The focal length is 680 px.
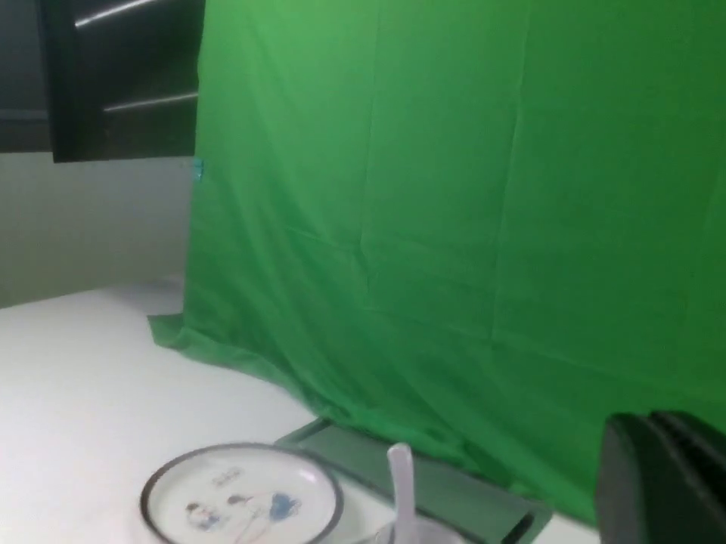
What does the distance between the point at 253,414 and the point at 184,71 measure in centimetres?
60.2

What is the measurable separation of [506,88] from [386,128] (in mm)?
155

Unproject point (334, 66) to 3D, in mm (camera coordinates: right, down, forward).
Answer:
(-34, -249, 837)

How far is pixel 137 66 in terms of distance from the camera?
1.144m

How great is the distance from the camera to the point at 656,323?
2.104ft

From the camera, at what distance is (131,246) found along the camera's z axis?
216.2 centimetres

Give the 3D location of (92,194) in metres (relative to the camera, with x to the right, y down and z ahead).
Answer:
(-0.782, -0.224, 2.051)

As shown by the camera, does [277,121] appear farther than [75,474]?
Yes

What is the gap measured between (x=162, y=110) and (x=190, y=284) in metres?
0.337

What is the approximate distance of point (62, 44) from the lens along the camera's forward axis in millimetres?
1083

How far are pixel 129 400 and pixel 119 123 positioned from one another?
0.516 metres

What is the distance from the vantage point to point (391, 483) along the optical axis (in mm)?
737

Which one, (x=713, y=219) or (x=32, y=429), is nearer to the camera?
(x=713, y=219)

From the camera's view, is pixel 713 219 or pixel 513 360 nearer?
pixel 713 219

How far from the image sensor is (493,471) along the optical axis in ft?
2.488

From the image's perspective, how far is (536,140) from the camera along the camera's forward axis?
27.26 inches

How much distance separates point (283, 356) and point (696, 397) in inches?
20.55

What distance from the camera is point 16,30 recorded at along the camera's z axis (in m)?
1.675

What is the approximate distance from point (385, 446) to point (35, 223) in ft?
4.899

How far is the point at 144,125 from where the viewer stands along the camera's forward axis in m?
1.188

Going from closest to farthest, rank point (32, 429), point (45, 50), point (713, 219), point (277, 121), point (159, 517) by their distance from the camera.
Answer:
point (713, 219) < point (159, 517) < point (32, 429) < point (277, 121) < point (45, 50)

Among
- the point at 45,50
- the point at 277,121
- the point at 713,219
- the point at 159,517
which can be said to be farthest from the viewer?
the point at 45,50

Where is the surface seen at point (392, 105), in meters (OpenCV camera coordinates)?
(0.034, -0.192, 0.793)
